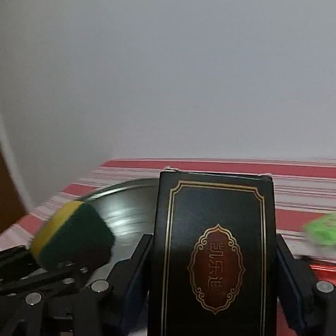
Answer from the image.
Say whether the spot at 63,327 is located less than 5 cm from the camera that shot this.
no
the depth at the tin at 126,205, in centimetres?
~40.4 cm
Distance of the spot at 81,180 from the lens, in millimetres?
~686 mm
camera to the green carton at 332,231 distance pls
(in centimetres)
~22.6 cm
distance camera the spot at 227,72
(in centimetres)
~50.3 cm
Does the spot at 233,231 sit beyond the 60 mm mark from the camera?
yes
